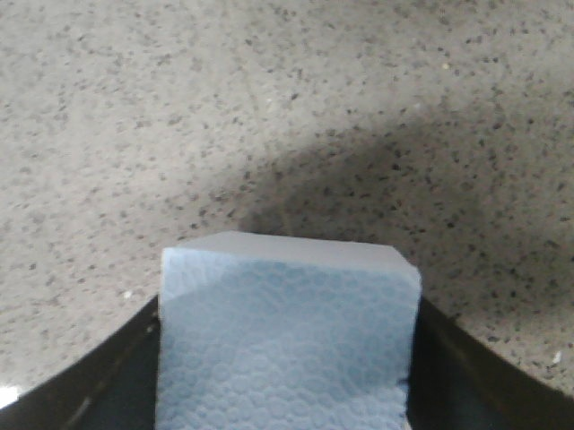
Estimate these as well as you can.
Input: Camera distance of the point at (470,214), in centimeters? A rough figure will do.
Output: Somewhere near 16 cm.
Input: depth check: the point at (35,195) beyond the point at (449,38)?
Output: yes
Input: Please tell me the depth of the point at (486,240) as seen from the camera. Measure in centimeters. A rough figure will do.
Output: 15 cm from the camera.
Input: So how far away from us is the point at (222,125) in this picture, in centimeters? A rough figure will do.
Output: The camera is 17 cm from the point at (222,125).
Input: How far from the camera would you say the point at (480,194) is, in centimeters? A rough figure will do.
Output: It's about 15 cm away.
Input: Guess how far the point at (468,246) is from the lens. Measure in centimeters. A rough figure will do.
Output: 16 cm or so.
